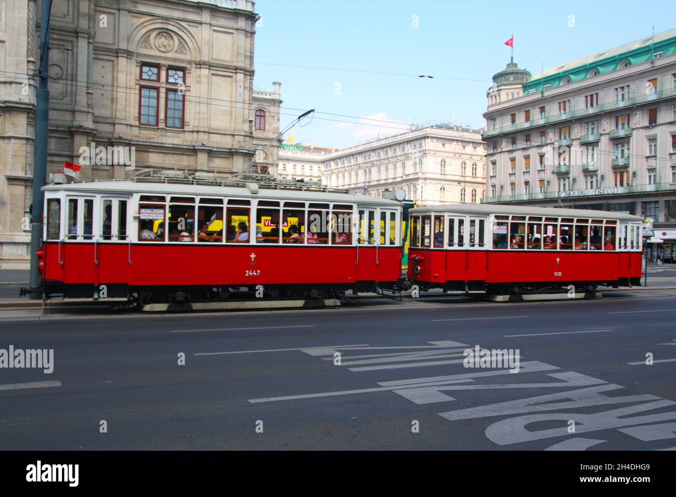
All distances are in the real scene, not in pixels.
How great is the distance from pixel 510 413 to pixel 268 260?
10324 mm

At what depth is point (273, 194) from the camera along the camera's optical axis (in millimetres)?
16125

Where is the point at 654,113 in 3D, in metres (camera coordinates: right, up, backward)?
(30.90, 13.18, -58.25)

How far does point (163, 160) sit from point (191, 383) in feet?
108

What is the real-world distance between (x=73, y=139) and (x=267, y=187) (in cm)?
2337

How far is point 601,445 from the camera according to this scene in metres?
5.66

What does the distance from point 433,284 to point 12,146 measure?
2415 cm

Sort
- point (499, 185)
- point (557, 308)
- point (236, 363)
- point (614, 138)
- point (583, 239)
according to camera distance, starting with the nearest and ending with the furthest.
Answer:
point (236, 363), point (557, 308), point (583, 239), point (614, 138), point (499, 185)

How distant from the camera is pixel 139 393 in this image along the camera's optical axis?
23.3 ft

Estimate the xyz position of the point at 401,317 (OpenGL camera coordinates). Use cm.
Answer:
(157, -171, -1473)

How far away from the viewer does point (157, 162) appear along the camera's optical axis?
38.0 meters

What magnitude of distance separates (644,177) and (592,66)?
48.7 ft

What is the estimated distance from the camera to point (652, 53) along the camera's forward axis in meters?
59.0

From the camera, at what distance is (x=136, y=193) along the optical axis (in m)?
14.7

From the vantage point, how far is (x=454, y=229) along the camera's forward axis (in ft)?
62.3

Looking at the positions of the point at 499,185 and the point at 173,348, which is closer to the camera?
the point at 173,348

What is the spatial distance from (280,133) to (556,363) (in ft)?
53.9

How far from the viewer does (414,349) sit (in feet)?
33.8

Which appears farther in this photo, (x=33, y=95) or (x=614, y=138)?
(x=614, y=138)

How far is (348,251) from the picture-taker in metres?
17.1

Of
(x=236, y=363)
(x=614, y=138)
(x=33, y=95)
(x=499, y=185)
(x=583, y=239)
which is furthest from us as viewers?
(x=499, y=185)

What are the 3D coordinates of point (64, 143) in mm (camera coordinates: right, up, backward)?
(-16206, 6202, -35312)

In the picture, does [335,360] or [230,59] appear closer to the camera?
[335,360]
